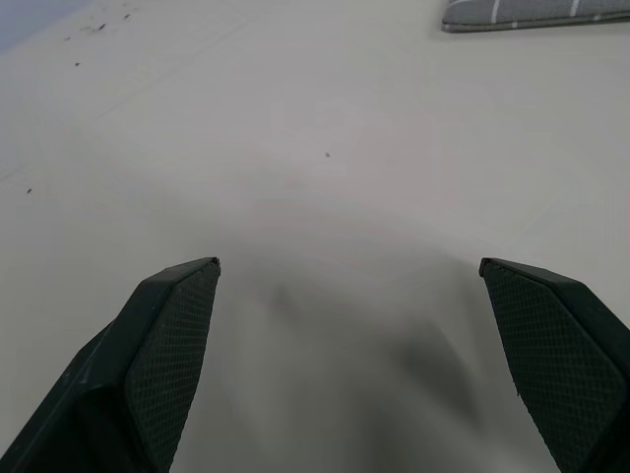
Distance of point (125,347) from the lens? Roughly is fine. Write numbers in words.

six centimetres

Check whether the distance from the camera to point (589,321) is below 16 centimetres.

yes

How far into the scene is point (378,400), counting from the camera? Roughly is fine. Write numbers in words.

ten centimetres

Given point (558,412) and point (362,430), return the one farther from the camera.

point (362,430)

